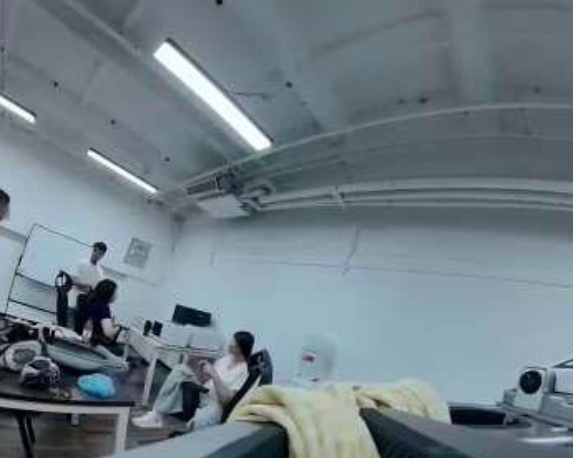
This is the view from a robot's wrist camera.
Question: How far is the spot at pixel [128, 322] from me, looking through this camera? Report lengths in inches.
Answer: Around 178.4in.

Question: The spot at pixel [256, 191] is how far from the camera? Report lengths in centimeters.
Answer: Somewhere near 336.1cm.

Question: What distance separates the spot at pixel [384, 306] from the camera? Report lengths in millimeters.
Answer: About 2201mm.

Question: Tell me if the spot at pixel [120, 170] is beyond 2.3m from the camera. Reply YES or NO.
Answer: YES

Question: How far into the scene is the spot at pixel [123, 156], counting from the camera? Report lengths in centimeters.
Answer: 418.8cm, roughly.

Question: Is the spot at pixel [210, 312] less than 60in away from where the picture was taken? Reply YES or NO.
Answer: NO

